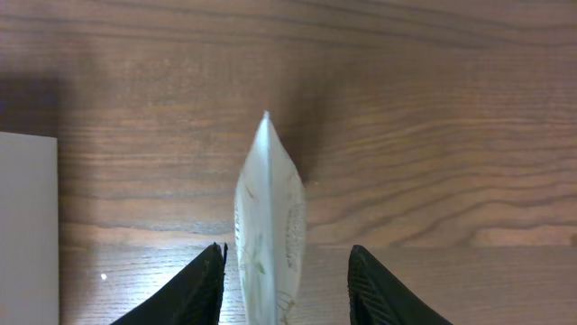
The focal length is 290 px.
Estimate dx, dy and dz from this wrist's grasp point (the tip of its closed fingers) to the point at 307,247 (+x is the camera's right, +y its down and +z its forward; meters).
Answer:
(0.021, 0.046, 0.177)

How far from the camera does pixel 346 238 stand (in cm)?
27.5

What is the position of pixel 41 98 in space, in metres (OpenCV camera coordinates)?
(-0.223, -0.057, 0.265)

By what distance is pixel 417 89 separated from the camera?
0.913 ft

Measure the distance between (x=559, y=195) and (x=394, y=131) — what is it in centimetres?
17.5

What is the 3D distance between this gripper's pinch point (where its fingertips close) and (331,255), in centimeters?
19.2

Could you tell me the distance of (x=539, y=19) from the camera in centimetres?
28.4

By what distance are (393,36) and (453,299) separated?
0.258m

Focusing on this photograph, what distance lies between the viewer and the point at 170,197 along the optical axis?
0.269 m

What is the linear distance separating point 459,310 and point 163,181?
0.306 metres

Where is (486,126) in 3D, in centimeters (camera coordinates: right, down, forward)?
(19.4, -3.3, 28.1)

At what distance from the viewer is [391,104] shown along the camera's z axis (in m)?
0.277

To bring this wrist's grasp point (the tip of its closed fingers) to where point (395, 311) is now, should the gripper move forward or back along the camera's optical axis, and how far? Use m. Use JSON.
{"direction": "back", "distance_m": 0.037}

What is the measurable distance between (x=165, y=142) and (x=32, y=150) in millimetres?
102

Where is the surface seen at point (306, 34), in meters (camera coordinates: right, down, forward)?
(0.019, -0.119, 0.275)

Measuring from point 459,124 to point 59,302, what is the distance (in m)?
0.408

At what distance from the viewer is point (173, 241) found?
0.268 m

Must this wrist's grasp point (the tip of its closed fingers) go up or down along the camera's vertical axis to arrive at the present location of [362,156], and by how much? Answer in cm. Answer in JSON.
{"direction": "up", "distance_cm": 3.9}

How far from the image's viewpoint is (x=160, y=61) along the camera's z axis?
26.9cm

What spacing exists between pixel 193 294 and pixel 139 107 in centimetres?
24.5

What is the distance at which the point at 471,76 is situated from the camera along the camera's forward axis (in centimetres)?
28.1

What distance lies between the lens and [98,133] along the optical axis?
0.874 ft
